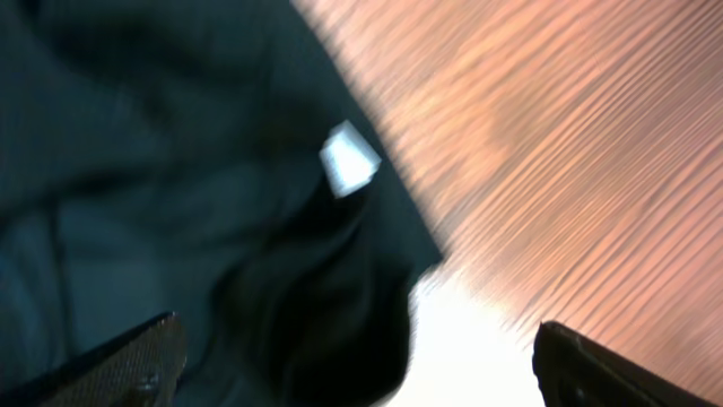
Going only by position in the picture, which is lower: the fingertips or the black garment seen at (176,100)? the fingertips
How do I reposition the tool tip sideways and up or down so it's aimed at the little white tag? left 0.006 m / up 0.001 m
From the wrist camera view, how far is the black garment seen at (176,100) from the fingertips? 0.168 m
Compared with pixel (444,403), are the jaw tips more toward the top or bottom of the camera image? top
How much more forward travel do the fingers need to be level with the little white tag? 0.136 m
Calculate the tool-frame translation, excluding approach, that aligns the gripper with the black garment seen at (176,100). left 0.100 m / up 0.036 m
